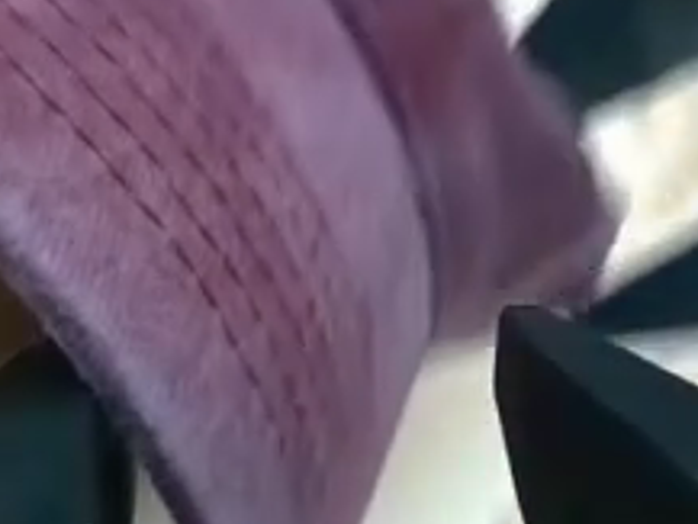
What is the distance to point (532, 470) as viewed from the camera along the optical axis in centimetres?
10.1

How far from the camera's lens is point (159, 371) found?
10.1cm

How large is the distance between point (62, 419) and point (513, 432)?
4.8 centimetres

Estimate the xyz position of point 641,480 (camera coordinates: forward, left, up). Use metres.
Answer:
(0.083, -0.022, -0.016)

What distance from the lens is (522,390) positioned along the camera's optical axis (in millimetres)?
102

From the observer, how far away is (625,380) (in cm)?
9.1

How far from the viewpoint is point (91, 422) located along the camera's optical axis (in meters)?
0.079

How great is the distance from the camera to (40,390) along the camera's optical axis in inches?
3.14

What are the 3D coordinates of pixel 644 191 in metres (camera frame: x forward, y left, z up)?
(0.456, -0.124, 0.031)

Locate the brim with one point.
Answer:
(168,126)

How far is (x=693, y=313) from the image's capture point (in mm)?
185

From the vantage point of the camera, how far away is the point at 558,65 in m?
0.220
